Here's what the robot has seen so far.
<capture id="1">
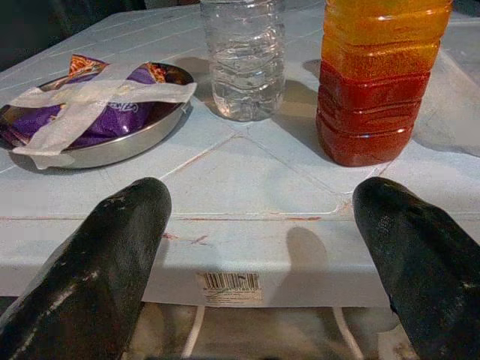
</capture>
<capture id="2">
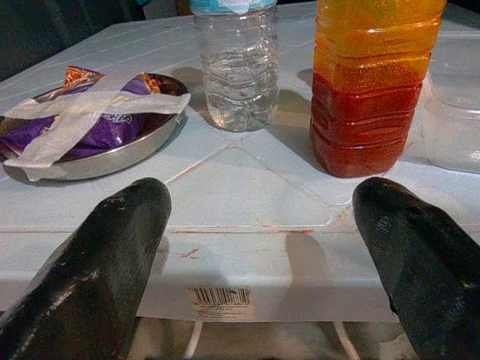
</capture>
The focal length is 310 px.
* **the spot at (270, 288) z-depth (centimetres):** 14
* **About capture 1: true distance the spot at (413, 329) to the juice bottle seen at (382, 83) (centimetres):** 13
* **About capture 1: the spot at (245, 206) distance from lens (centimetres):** 18
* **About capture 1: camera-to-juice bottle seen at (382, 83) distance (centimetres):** 16
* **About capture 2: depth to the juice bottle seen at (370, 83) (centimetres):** 16
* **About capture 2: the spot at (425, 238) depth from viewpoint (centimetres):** 7
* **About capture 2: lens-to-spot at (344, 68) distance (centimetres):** 16
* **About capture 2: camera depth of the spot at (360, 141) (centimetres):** 18
